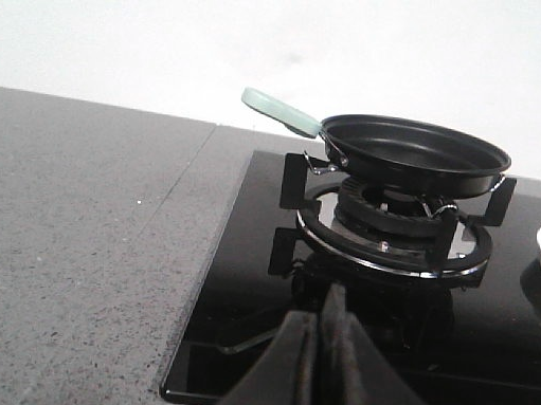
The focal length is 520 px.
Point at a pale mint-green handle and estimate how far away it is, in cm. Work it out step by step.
Pixel: (281, 112)
Opposite edges: (242, 94), (318, 132)
Size in the image = sqrt((318 - 242)**2 + (132 - 94)**2) = 85 px
True size ~ 6.1 cm
Distance = focal length * true size / size in the image = 520 * 6.1 / 85 = 37.3 cm
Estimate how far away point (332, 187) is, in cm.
52.2
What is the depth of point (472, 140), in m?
0.491
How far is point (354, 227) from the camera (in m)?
0.441
